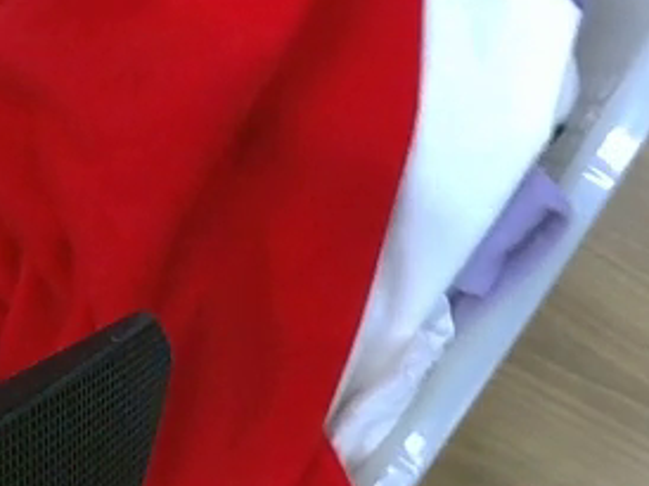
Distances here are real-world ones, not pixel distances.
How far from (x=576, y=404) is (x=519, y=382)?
0.077 feet

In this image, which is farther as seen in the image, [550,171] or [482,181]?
[550,171]

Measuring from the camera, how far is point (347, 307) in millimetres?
228

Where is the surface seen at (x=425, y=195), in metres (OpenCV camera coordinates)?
(0.025, -0.012, 0.229)

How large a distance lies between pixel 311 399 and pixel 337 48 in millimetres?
86

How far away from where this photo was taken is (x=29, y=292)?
0.210 metres

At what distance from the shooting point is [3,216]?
0.679ft

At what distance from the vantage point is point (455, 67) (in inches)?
8.74

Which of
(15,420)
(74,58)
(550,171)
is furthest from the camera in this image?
(550,171)

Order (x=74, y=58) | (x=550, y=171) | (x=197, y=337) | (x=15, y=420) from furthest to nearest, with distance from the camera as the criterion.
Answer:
(x=550, y=171) → (x=197, y=337) → (x=74, y=58) → (x=15, y=420)

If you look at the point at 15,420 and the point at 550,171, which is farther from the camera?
the point at 550,171

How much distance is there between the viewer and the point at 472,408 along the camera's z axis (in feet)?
1.187

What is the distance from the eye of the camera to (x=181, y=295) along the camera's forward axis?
0.217 meters

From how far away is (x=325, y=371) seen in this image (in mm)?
233

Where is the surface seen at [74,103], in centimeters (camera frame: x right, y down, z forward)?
(-5.0, -2.8, 19.5)

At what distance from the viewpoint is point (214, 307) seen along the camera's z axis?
0.221 m

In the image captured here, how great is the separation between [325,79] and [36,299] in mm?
79

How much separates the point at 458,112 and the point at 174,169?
71mm

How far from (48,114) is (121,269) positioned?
3.5 centimetres

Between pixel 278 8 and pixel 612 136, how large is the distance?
10.2 cm

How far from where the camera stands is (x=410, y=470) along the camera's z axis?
25.7cm

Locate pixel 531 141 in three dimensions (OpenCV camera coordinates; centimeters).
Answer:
(5.2, -2.6, 22.8)

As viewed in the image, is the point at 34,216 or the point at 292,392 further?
the point at 292,392
